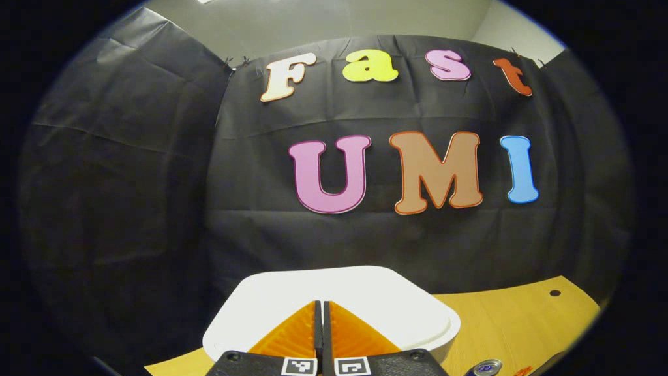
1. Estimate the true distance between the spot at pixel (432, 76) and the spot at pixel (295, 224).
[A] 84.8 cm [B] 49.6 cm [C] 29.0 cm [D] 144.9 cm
[A] 84.8 cm
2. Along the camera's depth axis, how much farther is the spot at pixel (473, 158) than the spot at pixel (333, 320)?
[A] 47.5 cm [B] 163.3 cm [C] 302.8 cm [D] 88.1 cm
[A] 47.5 cm
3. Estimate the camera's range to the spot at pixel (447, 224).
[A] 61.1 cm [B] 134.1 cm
[A] 61.1 cm
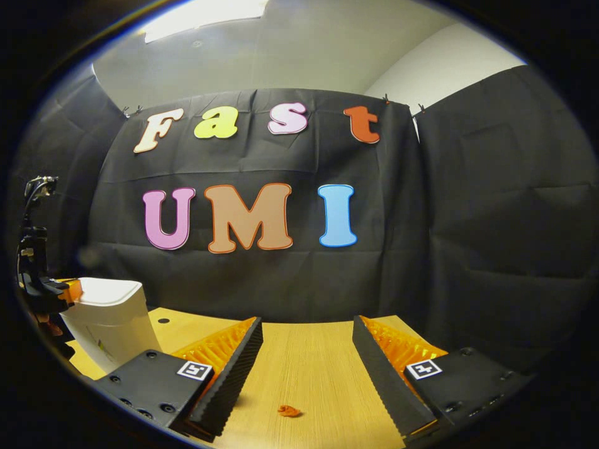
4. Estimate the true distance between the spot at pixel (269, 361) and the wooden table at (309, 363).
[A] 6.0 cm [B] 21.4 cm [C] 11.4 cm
[C] 11.4 cm
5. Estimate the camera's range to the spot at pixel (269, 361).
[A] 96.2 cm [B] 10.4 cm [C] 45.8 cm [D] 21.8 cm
[C] 45.8 cm
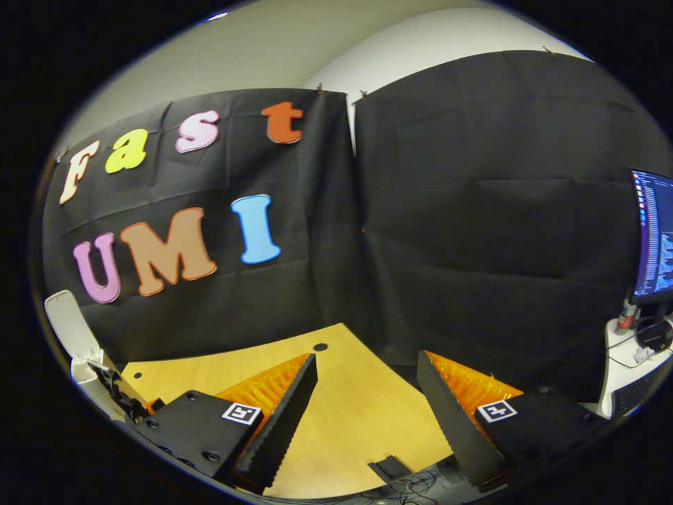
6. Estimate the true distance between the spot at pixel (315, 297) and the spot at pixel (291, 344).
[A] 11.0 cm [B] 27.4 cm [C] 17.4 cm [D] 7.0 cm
[B] 27.4 cm
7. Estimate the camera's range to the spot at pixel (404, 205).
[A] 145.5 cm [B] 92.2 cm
[B] 92.2 cm
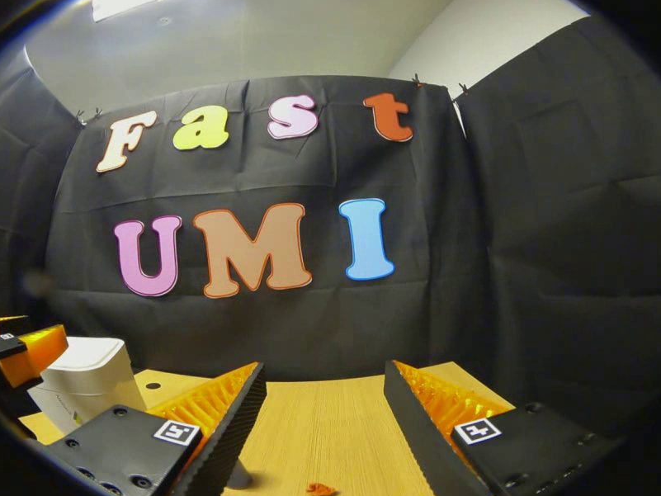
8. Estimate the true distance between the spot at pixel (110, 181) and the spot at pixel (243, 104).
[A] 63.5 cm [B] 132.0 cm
[A] 63.5 cm
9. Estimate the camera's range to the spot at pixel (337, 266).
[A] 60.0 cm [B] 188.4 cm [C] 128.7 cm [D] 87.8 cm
[D] 87.8 cm
